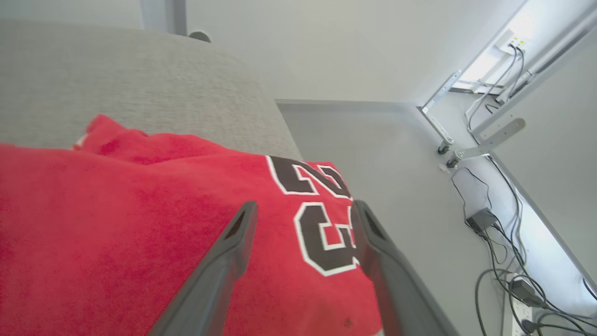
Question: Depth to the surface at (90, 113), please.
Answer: 17.5 centimetres

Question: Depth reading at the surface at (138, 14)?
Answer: 34.4 centimetres

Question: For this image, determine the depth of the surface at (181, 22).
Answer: 38.6 centimetres

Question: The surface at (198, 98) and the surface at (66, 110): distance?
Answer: 10.7 centimetres

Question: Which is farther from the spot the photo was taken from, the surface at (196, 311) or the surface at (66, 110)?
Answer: the surface at (66, 110)

